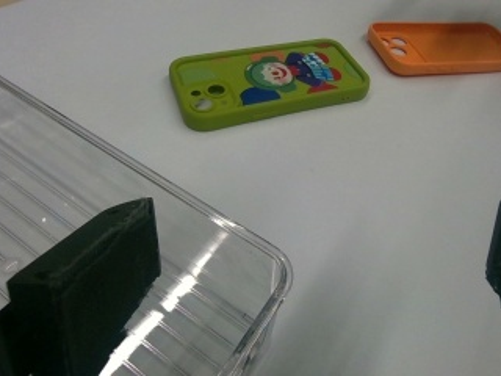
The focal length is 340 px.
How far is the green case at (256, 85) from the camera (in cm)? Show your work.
True size ≈ 14.9 cm
Opposite edges: (177, 96), (363, 71)
Size in the image = √((363 - 177)² + (96 - 71)²) = 188 px
Distance = focal length × true size / size in the image = 340 × 14.9 / 188 = 26.9 cm
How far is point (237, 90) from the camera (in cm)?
25.0
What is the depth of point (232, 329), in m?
0.157
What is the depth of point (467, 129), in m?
0.268
